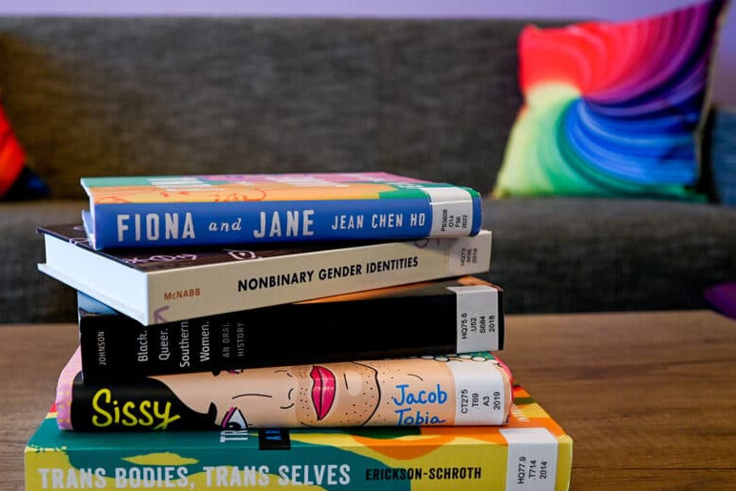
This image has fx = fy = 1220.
The range from the camera to the spot at (x=207, y=442) is 643 mm.
The distance from the camera to the hardcover book near (x=298, y=461) comes out to 638 mm.
As far as I can tell, the blue book spine near (x=279, y=222) is 662 mm from the camera.
From the lens, the black book spine near (x=289, y=337) is about 674 mm away.
Measured from the camera, the spot at (x=382, y=372) is 669 mm away.
